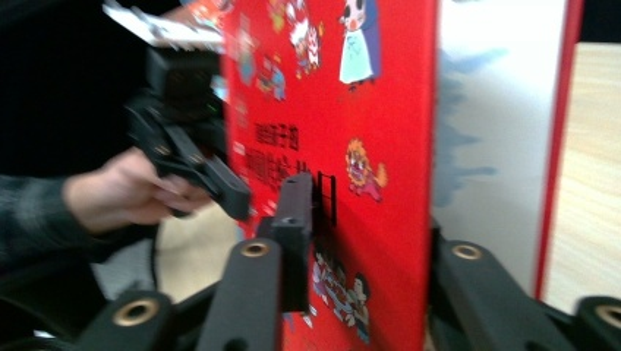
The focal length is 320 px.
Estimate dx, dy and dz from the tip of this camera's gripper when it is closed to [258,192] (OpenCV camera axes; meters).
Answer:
(-0.039, 0.003, 0.073)

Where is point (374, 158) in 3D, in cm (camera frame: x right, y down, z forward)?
(1.5, -0.4, 7.5)

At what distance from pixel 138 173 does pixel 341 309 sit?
215 millimetres

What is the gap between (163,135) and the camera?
0.22 metres

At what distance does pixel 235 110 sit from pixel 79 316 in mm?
388

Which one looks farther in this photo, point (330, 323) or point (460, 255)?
point (330, 323)

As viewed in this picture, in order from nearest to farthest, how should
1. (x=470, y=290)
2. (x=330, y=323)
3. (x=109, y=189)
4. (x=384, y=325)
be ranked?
(x=470, y=290), (x=384, y=325), (x=330, y=323), (x=109, y=189)

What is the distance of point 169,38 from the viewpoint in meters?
0.22

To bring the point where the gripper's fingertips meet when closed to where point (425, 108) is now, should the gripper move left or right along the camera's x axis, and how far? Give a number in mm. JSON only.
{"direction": "right", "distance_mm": 17}

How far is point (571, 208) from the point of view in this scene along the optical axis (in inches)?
9.46

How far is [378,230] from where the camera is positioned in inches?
3.01

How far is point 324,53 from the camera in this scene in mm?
88

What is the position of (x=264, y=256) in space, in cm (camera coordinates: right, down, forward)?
(-0.9, 1.7, 6.6)

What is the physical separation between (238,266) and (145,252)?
39.4cm

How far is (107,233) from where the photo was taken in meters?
0.30

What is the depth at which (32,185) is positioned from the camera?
0.29 m

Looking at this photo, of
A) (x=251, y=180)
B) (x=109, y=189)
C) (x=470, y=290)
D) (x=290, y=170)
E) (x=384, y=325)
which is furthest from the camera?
(x=109, y=189)

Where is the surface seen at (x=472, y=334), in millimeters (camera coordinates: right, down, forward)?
(26, 26, 51)

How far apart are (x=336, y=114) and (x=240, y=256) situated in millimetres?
45

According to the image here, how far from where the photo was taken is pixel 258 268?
0.204 feet

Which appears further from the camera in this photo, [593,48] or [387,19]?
[593,48]

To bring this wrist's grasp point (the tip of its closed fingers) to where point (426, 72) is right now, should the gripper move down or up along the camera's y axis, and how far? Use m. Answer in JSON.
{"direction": "up", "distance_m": 0.030}

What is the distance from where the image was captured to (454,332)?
6.3cm

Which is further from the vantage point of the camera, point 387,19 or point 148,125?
point 148,125

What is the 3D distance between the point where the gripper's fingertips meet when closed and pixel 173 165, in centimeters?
14.0

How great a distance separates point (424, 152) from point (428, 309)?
3.4cm

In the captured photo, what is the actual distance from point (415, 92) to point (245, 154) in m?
0.15
